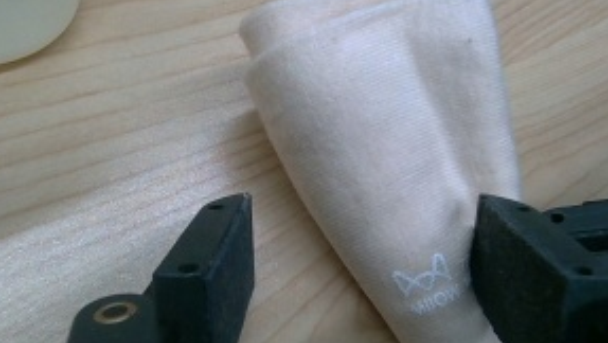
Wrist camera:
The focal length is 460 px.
In terms of distance to the camera, which is greater: the spot at [121, 62] or the small folded cream cloth at [390, 161]? Format: JSON
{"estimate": "spot at [121, 62]"}
Do you think the spot at [164, 47] or the spot at [5, 276] is closer to the camera? Format: JSON
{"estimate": "spot at [5, 276]"}
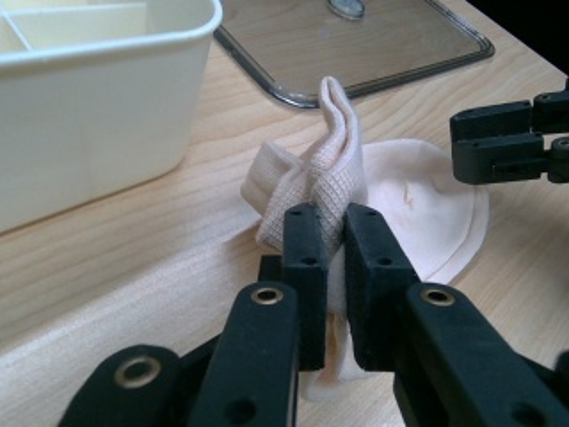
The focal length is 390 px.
In terms of distance to the camera, which is greater: the spot at [198, 196] or the pale cream sock at [413, 200]? Format: JSON
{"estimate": "pale cream sock at [413, 200]"}
Do you think the spot at [280, 321] or the spot at [541, 88] is closer to the camera? Format: JSON
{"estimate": "spot at [280, 321]"}
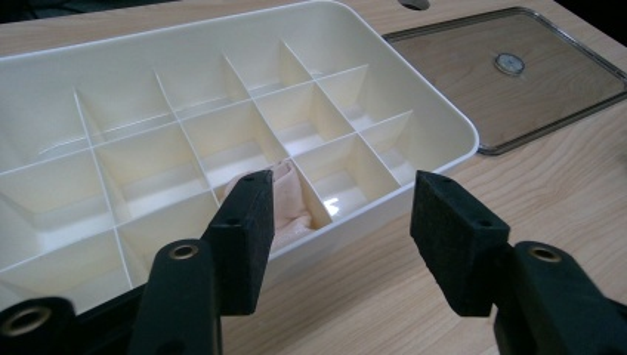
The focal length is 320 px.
In terms of distance to the camera, which is greater: the spot at [52, 126] or the lid at [546, 111]? Format: JSON
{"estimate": "lid at [546, 111]"}
Do you think the spot at [413, 247] or the spot at [493, 85] is closer to the camera? Format: JSON
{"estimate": "spot at [413, 247]"}
